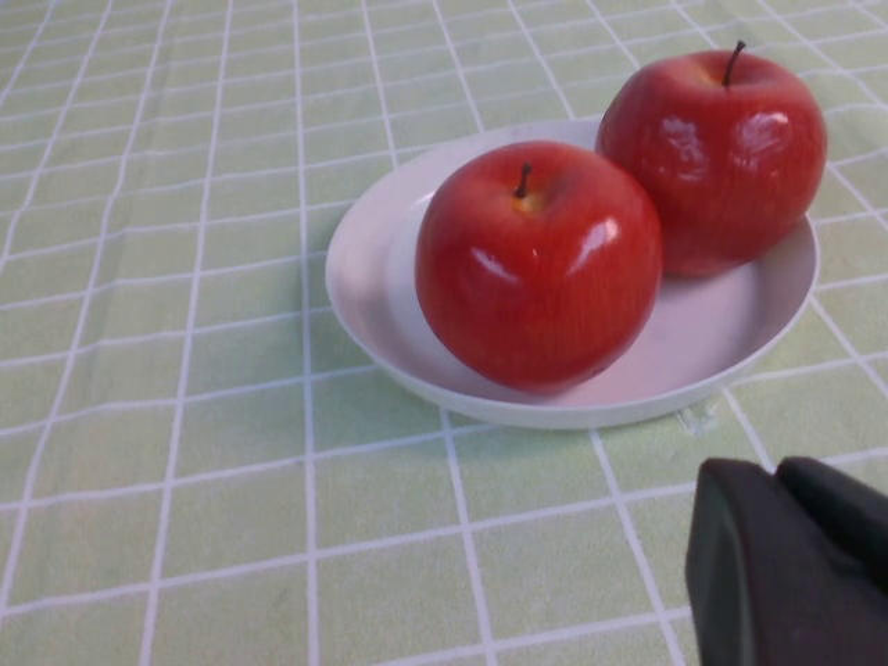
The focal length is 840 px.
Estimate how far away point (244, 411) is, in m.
0.31
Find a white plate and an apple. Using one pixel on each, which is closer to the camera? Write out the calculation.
White plate: pixel (711, 329), depth ≈ 30.9 cm
Apple: pixel (537, 267), depth ≈ 24.4 cm
Depths: 24.4 < 30.9
Closer: apple
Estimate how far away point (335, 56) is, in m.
0.54
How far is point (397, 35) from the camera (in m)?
0.55
